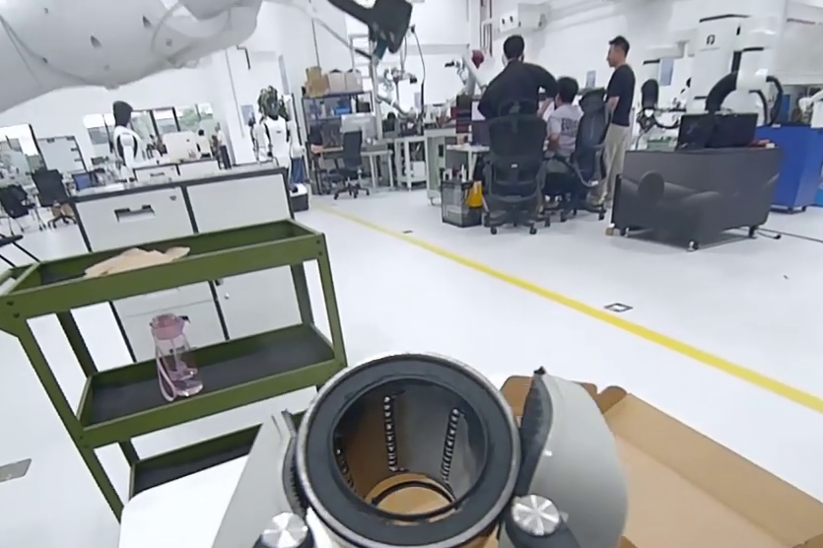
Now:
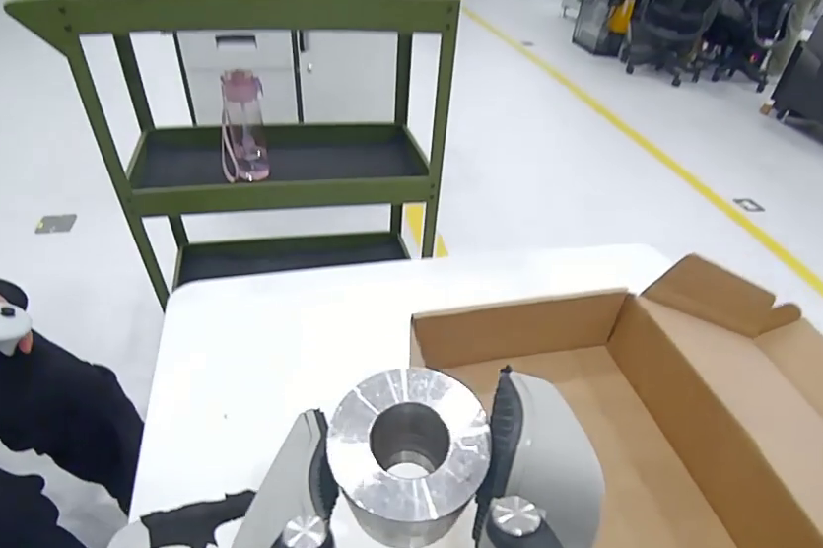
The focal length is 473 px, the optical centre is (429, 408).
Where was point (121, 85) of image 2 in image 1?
[66, 347]
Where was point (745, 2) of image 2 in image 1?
[565, 159]
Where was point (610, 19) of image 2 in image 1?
[467, 198]
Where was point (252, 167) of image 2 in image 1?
[188, 385]
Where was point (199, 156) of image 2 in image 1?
[140, 386]
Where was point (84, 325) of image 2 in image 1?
out of view
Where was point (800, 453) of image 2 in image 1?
[631, 493]
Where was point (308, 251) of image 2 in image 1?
[250, 443]
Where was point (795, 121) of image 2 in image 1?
[636, 233]
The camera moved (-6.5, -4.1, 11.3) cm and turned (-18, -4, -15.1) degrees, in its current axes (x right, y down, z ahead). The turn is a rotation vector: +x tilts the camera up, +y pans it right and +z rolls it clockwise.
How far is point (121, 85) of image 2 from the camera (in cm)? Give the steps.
Same point in image 1: (66, 347)
Lens distortion: too large to triangulate
Estimated depth ≈ 230.5 cm
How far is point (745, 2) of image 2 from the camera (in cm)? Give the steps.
Same point in image 1: (565, 159)
Lens distortion: too large to triangulate
Estimated depth ≈ 277.6 cm
